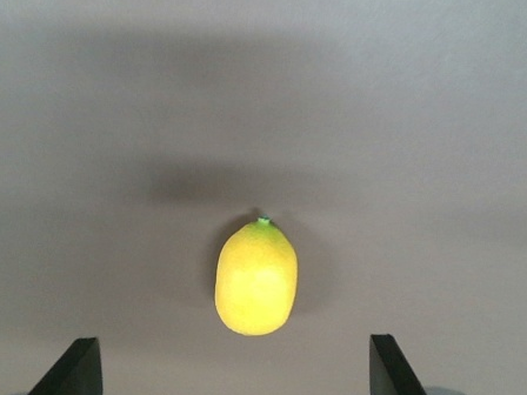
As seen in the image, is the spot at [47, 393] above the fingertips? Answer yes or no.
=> no
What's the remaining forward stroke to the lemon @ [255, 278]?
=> 147 millimetres
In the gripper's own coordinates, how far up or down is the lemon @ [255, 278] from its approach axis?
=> 28 millimetres down
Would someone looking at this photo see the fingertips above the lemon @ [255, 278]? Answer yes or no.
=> no
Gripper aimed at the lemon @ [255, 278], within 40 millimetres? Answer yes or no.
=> yes
